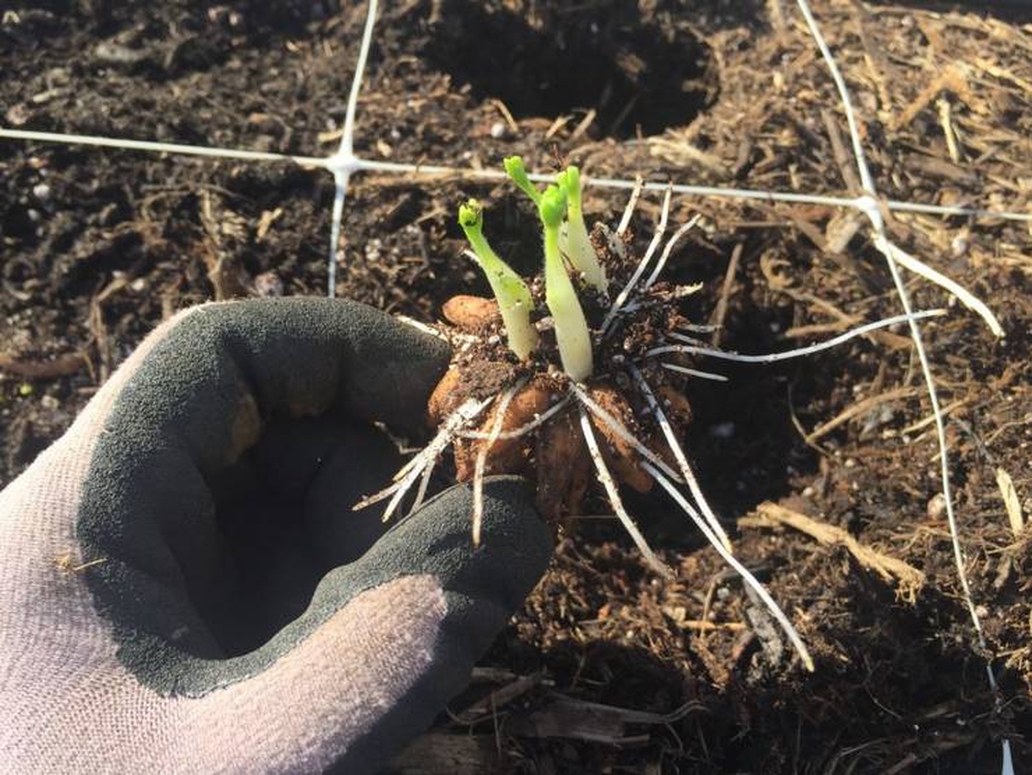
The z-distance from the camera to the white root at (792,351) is 26.7 cm.
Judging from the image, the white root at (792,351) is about 6.3 cm long.
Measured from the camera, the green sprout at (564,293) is 23.0 cm away.
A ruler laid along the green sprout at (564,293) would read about 3.9 cm.
